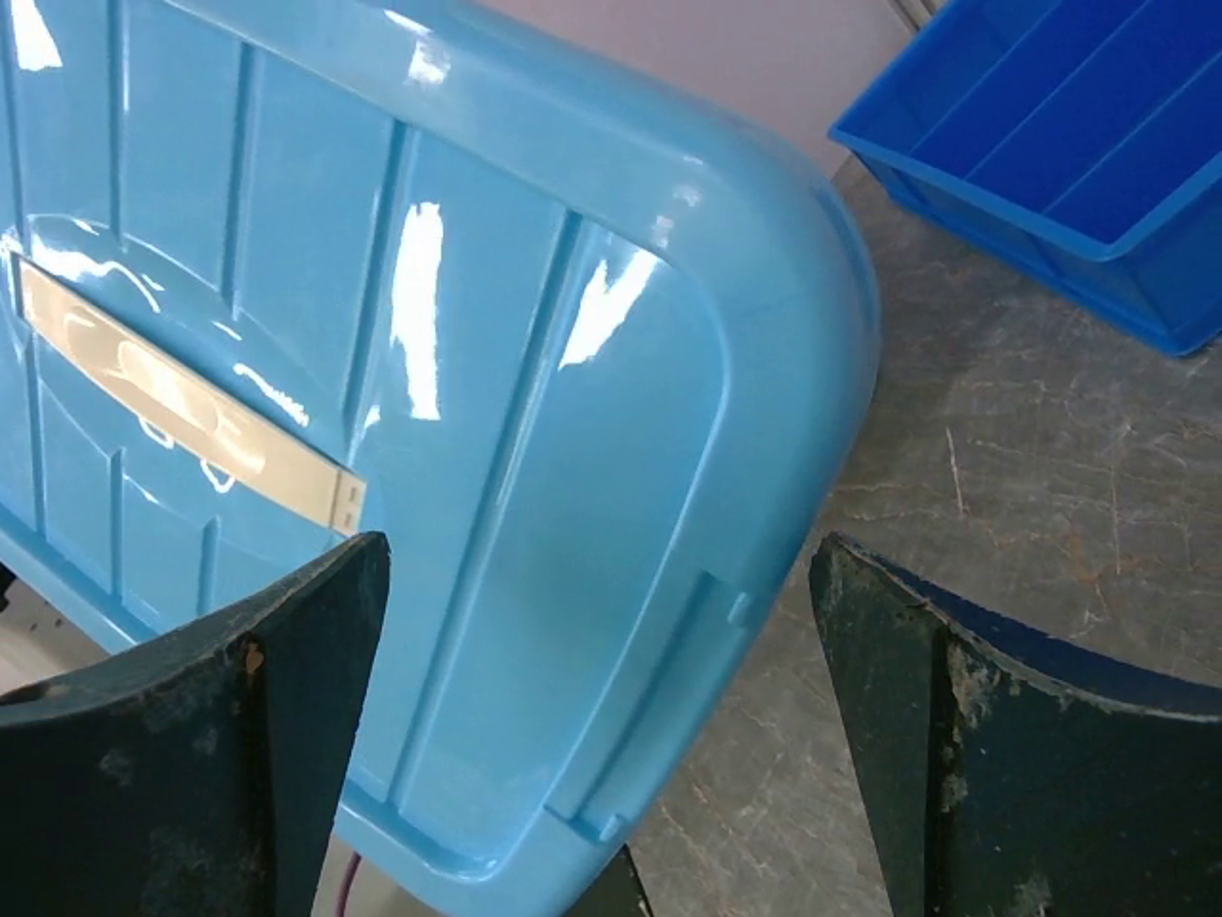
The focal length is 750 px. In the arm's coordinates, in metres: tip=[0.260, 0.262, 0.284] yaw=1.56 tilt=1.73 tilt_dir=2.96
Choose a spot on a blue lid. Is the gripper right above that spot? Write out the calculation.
Blue lid: at (527, 287)
Going straight down, the gripper lands at: (647, 583)
Gap right in the image ≈ 0.021 m (measured in the arm's xy plane; from this camera angle, the point appears left of the landing spot)
Gap up in the image ≈ 0.032 m
Image right, in the arm's axes = (cos(yaw), sin(yaw)) = (cos(1.56), sin(1.56)) = (0.011, 1.000)
Image up, in the arm's axes = (-sin(yaw), cos(yaw)) = (-1.000, 0.011)
Move = gap right × image right + gap up × image up = 0.021 × (0.011, 1.000) + 0.032 × (-1.000, 0.011) = (-0.032, 0.021) m
Target = tip + move = (0.260, 0.262) + (-0.032, 0.021) = (0.228, 0.283) m
Distance to move = √((-0.032)² + 0.021²) = 0.038 m
Lined up (within 0.02 m)? 0.038 ≥ 0.02, so no
